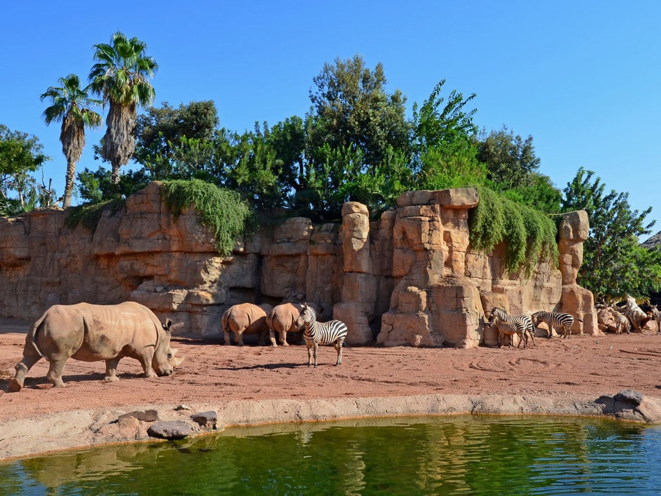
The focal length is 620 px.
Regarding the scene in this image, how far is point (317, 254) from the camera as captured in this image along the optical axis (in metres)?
22.1

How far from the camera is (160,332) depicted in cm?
1261

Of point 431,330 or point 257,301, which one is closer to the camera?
point 431,330

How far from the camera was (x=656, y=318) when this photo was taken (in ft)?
89.1

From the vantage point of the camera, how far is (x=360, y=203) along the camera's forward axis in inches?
830

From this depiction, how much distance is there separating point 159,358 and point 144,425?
4025 millimetres

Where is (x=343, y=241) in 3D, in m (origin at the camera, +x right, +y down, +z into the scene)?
(0.42, -0.21, 20.86)

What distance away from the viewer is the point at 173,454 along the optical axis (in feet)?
26.2

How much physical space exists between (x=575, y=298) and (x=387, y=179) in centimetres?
866

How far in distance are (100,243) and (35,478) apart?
56.9 ft

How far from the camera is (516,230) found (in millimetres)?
21734

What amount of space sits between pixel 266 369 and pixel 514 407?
604cm

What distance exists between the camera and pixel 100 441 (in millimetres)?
8484

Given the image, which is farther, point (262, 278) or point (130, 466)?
point (262, 278)

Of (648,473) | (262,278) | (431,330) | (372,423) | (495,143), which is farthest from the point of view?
(495,143)

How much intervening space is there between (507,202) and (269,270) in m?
9.04

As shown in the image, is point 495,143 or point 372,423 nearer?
point 372,423

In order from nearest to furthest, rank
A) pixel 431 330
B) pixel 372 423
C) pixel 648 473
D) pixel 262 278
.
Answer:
pixel 648 473
pixel 372 423
pixel 431 330
pixel 262 278

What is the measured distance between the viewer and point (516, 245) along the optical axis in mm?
21859

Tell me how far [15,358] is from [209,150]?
43.3ft

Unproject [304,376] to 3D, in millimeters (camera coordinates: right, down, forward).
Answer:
(-565, 2783, 13359)

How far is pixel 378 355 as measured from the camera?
16906 mm

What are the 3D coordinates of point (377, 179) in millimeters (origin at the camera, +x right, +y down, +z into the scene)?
(1824, -2618, 23766)
